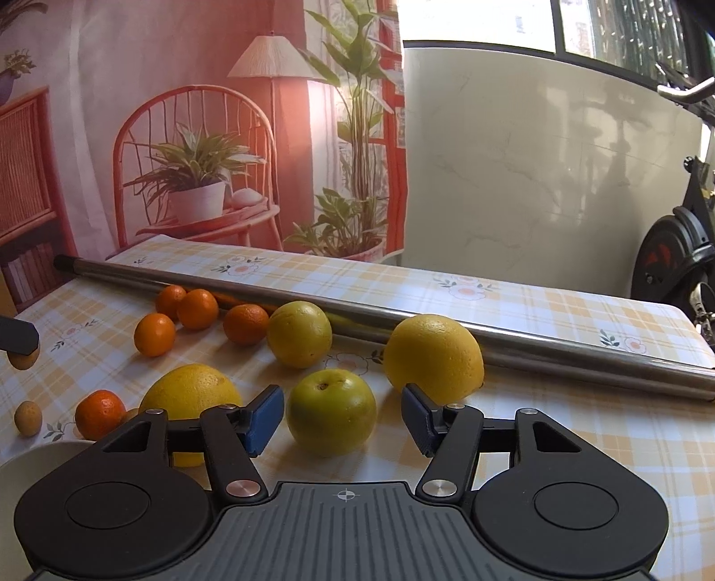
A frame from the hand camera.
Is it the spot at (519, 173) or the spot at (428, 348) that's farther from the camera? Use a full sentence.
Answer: Comparing the spot at (428, 348) and the spot at (519, 173), the more distant object is the spot at (519, 173).
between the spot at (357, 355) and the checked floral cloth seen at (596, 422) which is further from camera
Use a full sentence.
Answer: Between the spot at (357, 355) and the checked floral cloth seen at (596, 422), the one lying at greater depth is the spot at (357, 355).
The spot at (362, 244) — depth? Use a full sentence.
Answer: In this image, the depth of the spot at (362, 244) is roughly 106.5 centimetres.
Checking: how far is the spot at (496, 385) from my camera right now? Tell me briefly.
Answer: The spot at (496, 385) is at a depth of 20.8 centimetres.
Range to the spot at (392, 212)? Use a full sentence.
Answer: Measured from the camera, the spot at (392, 212) is 109.5 centimetres away.
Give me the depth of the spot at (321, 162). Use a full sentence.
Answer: The z-distance from the camera to the spot at (321, 162) is 86.4 centimetres.
